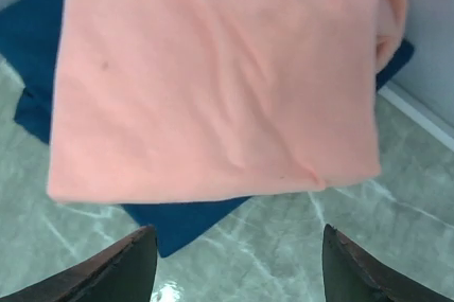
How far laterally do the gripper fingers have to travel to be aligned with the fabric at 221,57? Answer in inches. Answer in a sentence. To line the gripper up with the fabric at 221,57, it needs to move 0.6 inches left.
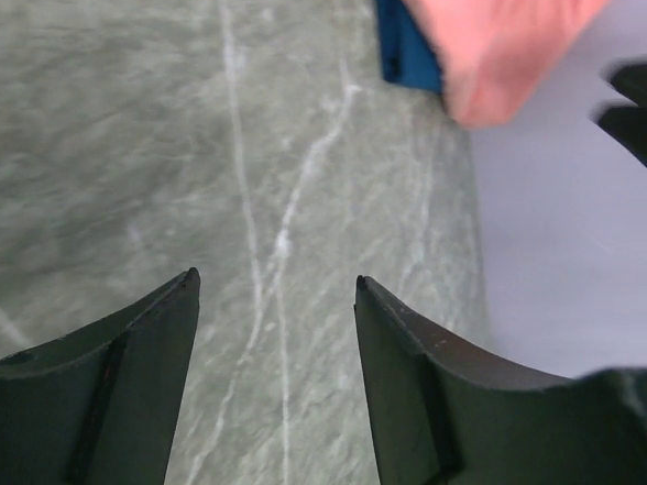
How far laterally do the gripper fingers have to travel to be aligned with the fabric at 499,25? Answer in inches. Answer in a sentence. To line the gripper up with the fabric at 499,25, it needs to move 7.7 inches right.
